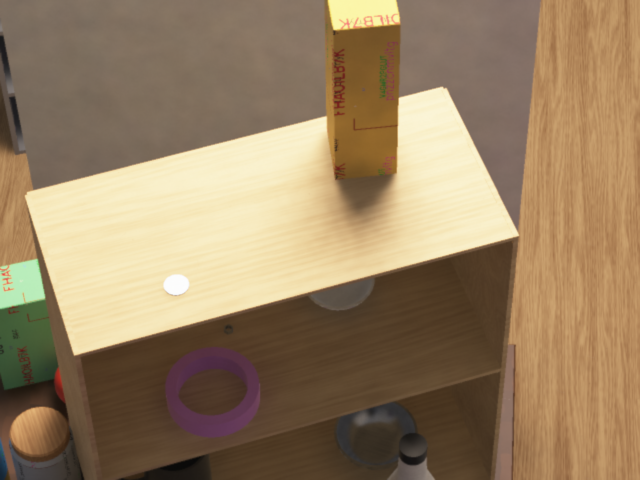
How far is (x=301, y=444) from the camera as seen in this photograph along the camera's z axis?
2.441m

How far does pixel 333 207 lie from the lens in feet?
6.810

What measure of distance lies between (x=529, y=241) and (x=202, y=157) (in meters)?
1.466

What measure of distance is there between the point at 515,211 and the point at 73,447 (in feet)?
2.649

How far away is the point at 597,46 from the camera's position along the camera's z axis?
378.2cm

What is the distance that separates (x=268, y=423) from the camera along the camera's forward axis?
218.9 cm

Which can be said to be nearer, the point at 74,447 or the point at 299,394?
the point at 299,394

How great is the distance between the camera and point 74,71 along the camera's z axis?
2.713 metres

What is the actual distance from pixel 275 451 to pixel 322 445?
5.6cm

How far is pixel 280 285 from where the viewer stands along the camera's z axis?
2.016 metres

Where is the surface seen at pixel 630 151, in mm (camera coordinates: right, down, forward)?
(544, -155, 3624)

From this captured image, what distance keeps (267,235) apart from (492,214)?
8.89 inches

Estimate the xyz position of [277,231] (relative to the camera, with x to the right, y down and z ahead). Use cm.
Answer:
(-4.2, -0.8, 205.8)

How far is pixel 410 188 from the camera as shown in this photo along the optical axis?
82.27 inches

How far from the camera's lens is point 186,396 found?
221.1 centimetres

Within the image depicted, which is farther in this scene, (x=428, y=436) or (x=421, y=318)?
(x=428, y=436)

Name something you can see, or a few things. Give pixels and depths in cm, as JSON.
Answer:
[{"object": "coin", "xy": [176, 285], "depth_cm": 201.5}, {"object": "bowl", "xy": [374, 435], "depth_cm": 244.3}]

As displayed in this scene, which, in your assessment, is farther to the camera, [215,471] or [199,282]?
[215,471]
